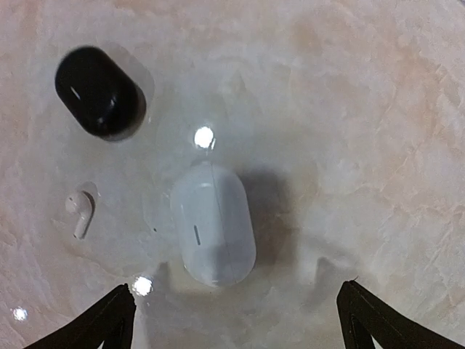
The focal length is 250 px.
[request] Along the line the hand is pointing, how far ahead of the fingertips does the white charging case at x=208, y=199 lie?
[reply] 5.9cm
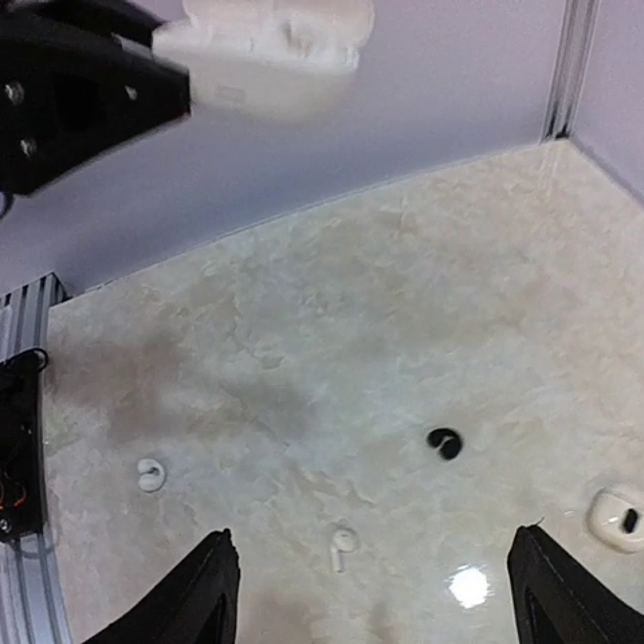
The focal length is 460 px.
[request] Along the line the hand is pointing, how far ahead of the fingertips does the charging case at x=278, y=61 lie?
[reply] 7.1cm
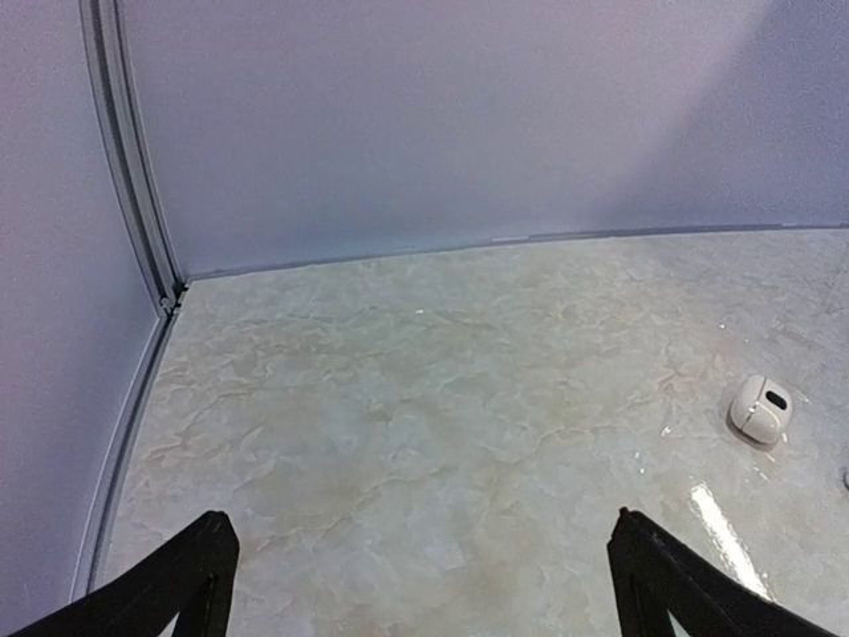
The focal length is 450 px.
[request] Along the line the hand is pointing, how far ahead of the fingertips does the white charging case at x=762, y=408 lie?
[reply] 12.6cm
